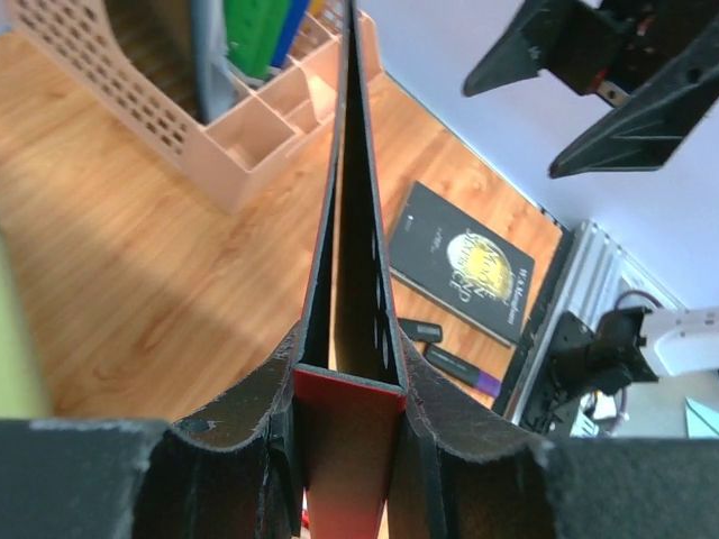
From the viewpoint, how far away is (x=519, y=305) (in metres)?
0.67

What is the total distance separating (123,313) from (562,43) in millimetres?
437

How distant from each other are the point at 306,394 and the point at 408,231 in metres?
0.55

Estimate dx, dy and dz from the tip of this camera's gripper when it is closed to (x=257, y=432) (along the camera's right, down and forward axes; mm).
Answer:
(-10, 4, -83)

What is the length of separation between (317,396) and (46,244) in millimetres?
467

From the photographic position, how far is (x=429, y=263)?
63.1cm

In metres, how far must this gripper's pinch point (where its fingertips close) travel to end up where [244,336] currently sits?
0.38

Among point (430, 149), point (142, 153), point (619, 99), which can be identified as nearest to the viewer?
point (619, 99)

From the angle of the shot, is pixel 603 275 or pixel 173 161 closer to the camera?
pixel 173 161

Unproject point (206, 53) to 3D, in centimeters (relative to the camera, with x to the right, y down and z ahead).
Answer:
(-13.2, -18.6, 41.5)

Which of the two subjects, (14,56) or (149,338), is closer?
(149,338)

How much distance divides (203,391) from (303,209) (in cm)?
24.9

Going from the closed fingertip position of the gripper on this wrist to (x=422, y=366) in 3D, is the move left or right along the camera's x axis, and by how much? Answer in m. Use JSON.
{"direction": "right", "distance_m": 0.017}

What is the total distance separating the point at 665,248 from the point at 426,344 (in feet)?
1.65

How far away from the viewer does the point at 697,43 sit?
0.25m

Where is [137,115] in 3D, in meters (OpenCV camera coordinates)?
(-0.241, -0.167, 0.521)

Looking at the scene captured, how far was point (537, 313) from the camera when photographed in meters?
0.72

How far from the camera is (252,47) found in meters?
0.48

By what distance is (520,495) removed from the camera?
0.136ft

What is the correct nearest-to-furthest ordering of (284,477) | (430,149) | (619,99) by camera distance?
(284,477), (619,99), (430,149)

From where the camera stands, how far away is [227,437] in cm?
6.6

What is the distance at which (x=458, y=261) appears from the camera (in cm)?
65.3

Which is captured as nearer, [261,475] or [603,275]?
[261,475]

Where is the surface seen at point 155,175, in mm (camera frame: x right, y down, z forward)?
(-226, -104, 533)

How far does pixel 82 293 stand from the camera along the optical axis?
454mm

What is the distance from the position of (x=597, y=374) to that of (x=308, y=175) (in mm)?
436

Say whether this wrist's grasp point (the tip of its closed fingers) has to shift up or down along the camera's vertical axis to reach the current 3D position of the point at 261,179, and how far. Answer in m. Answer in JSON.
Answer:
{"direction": "up", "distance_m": 0.119}
